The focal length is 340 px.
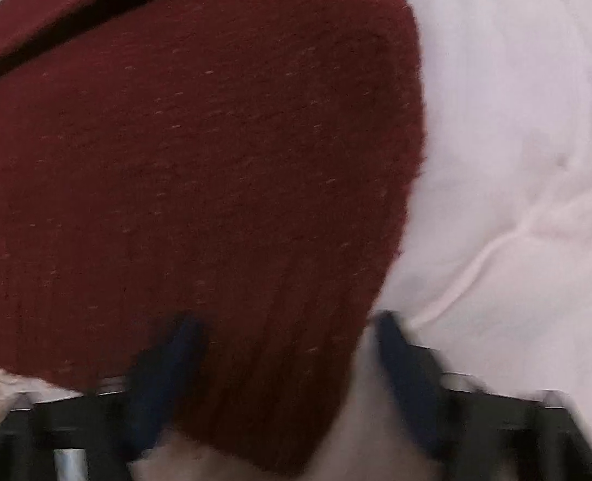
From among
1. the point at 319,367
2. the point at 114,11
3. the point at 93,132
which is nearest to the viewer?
the point at 319,367

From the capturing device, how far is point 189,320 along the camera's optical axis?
111 mm

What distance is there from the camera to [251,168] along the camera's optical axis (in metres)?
0.124

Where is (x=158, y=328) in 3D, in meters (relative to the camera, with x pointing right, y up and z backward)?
(-0.051, -0.034, -0.116)

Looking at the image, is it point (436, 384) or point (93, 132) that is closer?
point (436, 384)

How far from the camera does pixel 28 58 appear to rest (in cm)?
17.1

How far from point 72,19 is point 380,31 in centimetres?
21.3

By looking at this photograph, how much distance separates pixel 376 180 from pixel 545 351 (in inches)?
3.73

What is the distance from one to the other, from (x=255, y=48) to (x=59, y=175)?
4.54 inches

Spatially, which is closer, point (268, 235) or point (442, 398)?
point (442, 398)

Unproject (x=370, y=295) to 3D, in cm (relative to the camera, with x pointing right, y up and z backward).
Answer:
(2.5, -1.9, -11.1)

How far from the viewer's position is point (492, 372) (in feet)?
0.324

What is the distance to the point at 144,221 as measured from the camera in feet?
0.409

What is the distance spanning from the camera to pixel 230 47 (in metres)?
0.139

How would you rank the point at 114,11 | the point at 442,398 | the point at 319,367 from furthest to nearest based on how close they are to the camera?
the point at 114,11 > the point at 319,367 > the point at 442,398

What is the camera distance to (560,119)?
119 millimetres

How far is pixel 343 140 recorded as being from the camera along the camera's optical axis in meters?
0.121

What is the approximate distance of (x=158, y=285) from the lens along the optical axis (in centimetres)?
11.9

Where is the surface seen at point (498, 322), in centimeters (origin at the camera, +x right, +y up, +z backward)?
(7.4, -3.1, -10.4)

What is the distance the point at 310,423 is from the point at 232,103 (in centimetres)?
12.9

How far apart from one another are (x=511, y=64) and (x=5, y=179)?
0.290m

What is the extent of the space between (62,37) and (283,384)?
265mm

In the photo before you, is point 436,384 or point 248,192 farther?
point 248,192
